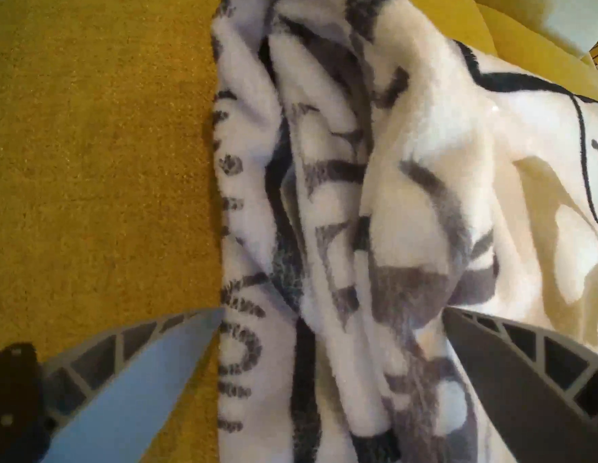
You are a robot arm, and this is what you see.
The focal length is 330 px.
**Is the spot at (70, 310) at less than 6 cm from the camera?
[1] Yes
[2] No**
[2]

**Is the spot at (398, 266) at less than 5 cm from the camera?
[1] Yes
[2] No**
[2]

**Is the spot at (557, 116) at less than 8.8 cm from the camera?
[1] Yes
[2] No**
[2]

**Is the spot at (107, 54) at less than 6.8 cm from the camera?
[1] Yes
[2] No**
[2]

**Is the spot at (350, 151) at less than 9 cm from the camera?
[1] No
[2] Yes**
[1]

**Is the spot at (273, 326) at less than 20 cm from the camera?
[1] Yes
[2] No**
[1]

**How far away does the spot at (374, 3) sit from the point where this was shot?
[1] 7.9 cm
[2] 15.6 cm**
[1]

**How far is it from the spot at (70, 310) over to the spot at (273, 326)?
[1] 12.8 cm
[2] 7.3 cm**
[2]

